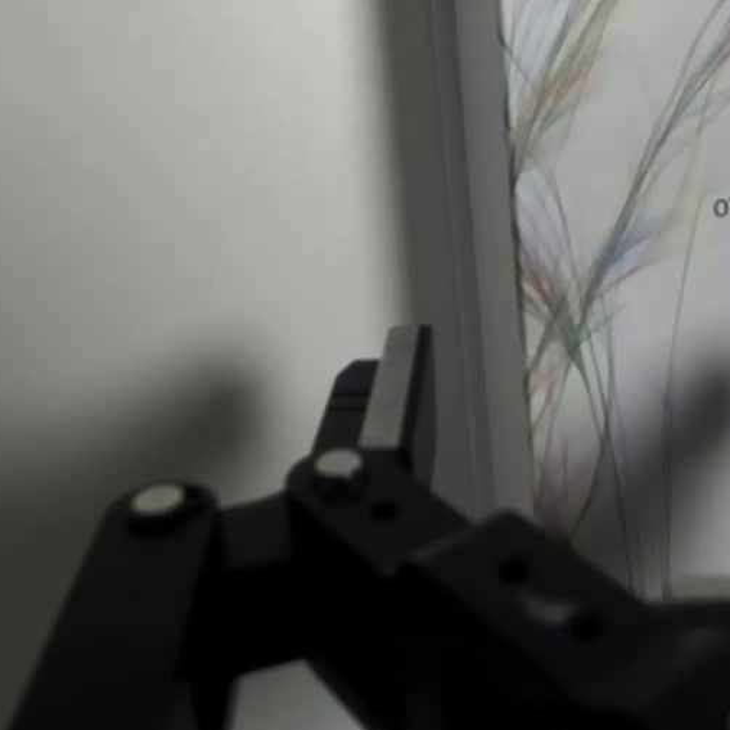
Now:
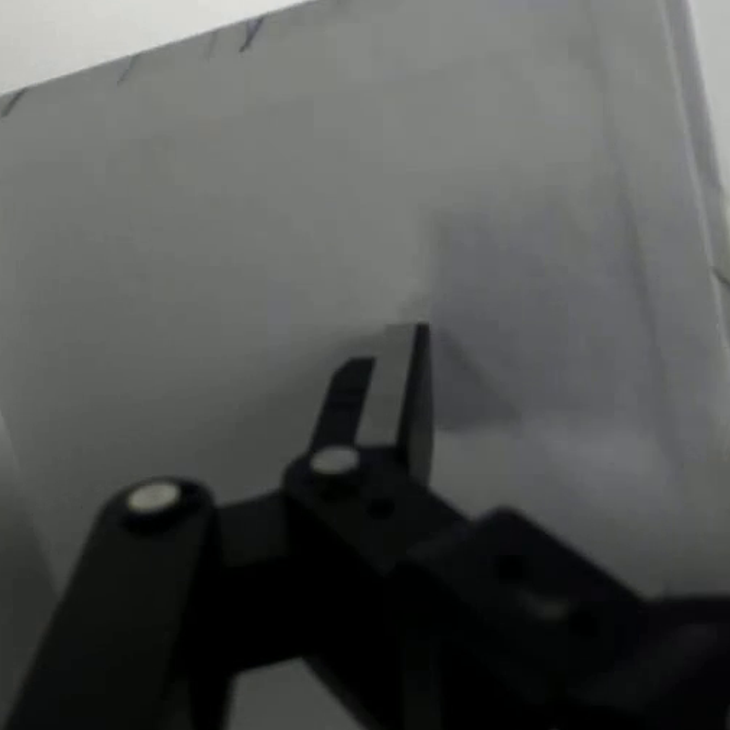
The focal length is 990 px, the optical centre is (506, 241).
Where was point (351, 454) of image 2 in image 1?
on the gripper
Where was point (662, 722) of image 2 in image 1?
on the gripper
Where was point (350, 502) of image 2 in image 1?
on the gripper
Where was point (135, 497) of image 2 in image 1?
on the gripper
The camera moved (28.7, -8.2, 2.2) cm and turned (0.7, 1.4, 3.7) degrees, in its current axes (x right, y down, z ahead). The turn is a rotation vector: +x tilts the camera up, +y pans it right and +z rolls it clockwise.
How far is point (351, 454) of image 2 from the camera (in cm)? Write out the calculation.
In image 1: it moves with the camera, so can't triangulate
Estimated depth ≈ 11.5 cm
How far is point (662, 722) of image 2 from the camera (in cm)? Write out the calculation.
In image 1: it moves with the camera, so can't triangulate
Estimated depth ≈ 7.0 cm
